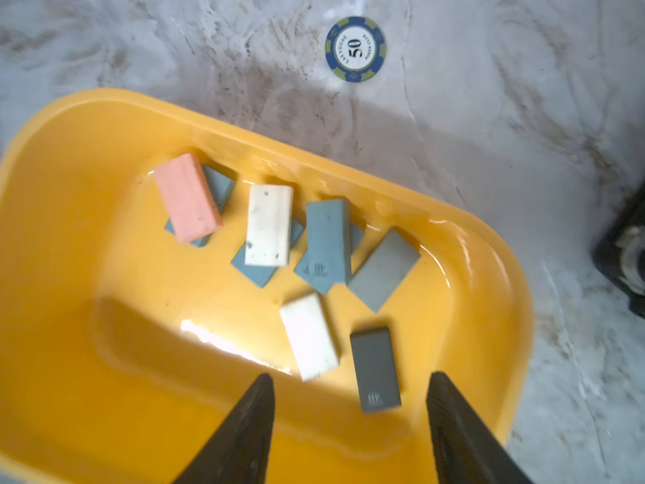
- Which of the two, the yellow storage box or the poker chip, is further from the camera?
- the poker chip
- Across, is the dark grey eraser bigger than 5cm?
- no
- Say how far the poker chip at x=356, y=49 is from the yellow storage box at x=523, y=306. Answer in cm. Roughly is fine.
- 17cm
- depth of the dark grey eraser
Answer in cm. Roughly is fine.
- 18cm
